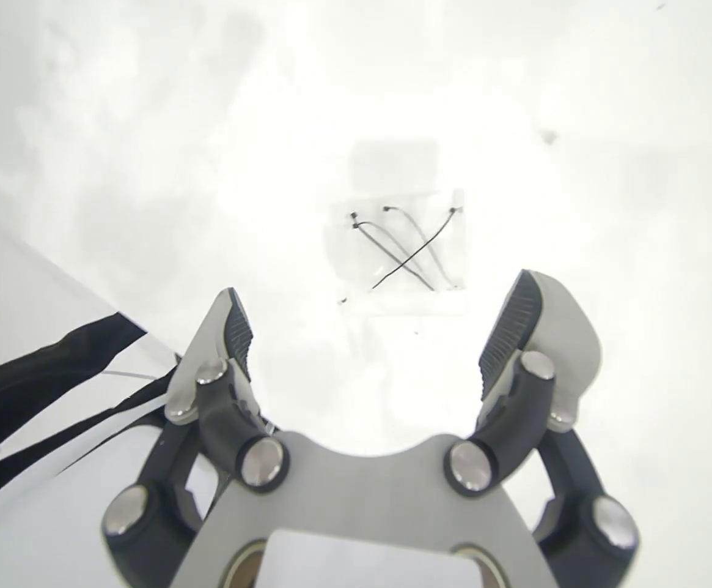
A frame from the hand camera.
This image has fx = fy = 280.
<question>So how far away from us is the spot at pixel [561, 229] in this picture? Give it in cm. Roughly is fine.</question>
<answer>20 cm or so.</answer>
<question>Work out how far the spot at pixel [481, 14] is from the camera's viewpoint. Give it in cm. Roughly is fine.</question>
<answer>It's roughly 16 cm from the lens.</answer>
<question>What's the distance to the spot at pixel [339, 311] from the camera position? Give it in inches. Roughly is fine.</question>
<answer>Maybe 11 in.</answer>
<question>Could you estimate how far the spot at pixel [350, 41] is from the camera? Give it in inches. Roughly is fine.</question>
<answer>Its depth is about 7 in.</answer>
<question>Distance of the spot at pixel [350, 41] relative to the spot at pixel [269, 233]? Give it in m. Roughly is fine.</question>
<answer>About 0.17 m apart.</answer>
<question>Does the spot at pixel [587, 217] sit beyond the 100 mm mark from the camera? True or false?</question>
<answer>True</answer>
